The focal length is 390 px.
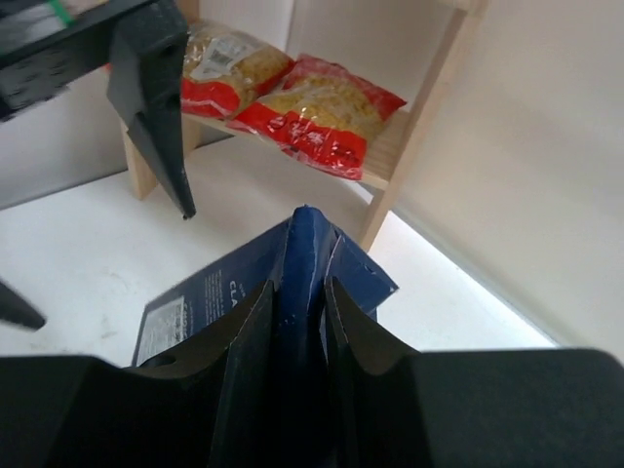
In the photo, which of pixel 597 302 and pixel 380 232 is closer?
pixel 597 302

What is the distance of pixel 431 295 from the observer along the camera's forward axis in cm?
64.5

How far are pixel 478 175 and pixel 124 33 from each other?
0.612 meters

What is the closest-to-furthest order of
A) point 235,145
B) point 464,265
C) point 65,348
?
point 65,348
point 464,265
point 235,145

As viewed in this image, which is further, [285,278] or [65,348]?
[65,348]

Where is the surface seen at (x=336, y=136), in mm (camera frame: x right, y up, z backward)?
(26, 115, -442)

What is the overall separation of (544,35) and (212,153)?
585mm

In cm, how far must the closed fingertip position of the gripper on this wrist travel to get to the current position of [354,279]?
4.3

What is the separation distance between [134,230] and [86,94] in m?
0.234

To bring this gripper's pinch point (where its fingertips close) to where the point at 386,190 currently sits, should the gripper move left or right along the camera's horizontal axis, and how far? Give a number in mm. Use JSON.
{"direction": "right", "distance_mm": 96}

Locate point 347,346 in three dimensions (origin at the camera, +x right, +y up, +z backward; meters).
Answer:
(0.007, -0.023, -0.081)

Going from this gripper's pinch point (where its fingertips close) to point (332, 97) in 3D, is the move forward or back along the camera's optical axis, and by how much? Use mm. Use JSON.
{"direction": "forward", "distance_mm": 325}

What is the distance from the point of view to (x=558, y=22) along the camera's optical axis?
0.477 m

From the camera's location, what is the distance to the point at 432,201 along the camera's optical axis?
2.379 ft

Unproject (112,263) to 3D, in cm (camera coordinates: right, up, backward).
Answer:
(-29.7, -3.9, -56.4)

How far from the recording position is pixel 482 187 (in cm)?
63.9

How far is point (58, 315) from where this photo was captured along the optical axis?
0.496 metres

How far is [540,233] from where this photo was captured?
599 mm

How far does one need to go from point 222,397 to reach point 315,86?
1.548ft

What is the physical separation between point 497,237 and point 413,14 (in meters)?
0.396

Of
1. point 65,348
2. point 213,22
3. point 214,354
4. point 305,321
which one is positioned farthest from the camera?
point 213,22

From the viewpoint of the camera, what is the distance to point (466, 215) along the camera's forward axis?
68.3 centimetres

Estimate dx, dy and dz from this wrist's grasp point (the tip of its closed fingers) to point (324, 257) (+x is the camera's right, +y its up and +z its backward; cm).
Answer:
(0.9, 1.1, -0.7)

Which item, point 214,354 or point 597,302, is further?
point 597,302

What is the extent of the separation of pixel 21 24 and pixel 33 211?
23.73 inches

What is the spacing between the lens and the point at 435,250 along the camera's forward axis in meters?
0.721

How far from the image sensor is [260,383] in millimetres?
105
